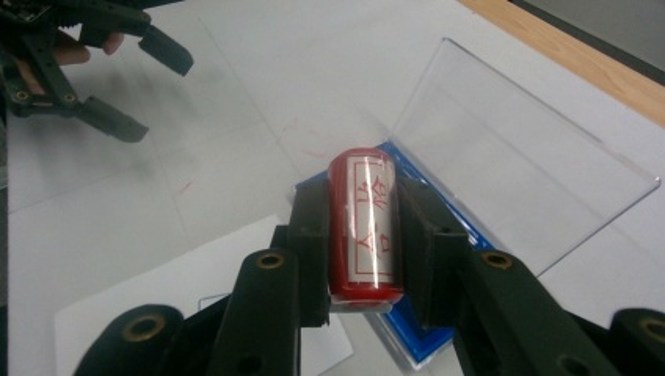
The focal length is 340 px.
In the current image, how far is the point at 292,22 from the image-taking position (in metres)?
0.393

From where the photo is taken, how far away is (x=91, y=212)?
0.800 feet

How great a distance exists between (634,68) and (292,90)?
162.6cm

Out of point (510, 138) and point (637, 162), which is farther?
point (637, 162)

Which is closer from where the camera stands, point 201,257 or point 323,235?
point 323,235

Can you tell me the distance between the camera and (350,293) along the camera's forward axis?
0.262 feet

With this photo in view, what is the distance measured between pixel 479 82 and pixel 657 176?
0.615ft

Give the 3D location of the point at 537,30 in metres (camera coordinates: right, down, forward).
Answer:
(0.256, -0.196, 0.422)

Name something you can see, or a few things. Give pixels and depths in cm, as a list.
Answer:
- red stamp [364, 224]: 8.6 cm

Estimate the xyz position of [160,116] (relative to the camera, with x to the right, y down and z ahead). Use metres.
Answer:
(-0.152, -0.063, 0.302)

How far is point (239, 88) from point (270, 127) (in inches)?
2.49

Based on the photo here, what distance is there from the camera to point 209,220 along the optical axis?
0.792ft

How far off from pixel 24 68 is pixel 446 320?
26.9 centimetres

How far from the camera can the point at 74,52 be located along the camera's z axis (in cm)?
25.5

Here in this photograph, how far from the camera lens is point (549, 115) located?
0.178m

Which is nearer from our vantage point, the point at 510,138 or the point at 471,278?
the point at 471,278

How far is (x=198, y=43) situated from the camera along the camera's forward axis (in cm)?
36.7

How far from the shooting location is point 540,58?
36.1cm
